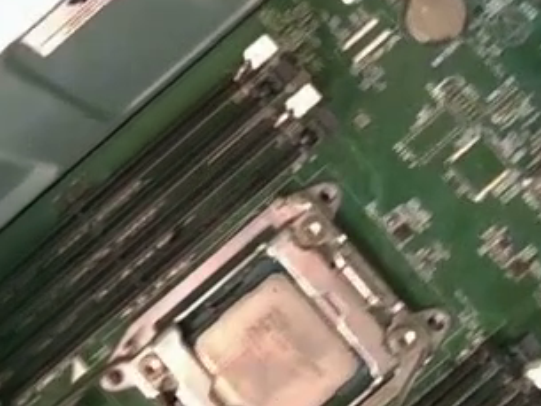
Tell me how far into the scene the spot at pixel <164, 169> sits, measured from the camera.
around 9.2 inches
does the camera sit more than 12 inches from the spot at pixel <321, 405>
(Y/N)
N
How much distance separates the camera from the spot at pixel <405, 247>?
around 9.5 inches
So how much further back is the spot at pixel <474, 167> than the spot at pixel <25, 62>, then?
around 4.5 inches
